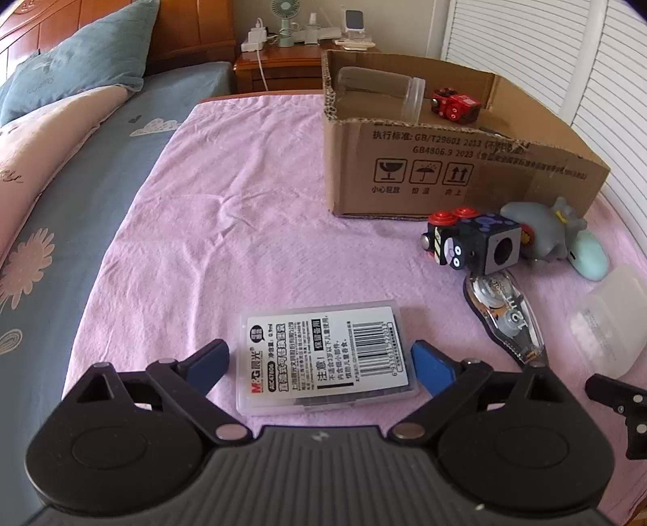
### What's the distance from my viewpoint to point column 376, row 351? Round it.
Point column 376, row 351 sits about 15 cm away.

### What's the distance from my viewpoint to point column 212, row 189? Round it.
Point column 212, row 189 sits about 24 cm away.

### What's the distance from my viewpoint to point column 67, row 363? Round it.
Point column 67, row 363 sits about 21 cm away.

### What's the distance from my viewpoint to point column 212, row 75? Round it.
Point column 212, row 75 sits about 69 cm away.

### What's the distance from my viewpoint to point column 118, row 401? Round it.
Point column 118, row 401 sits about 6 cm away.

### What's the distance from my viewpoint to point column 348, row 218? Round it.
Point column 348, row 218 sits about 21 cm away.

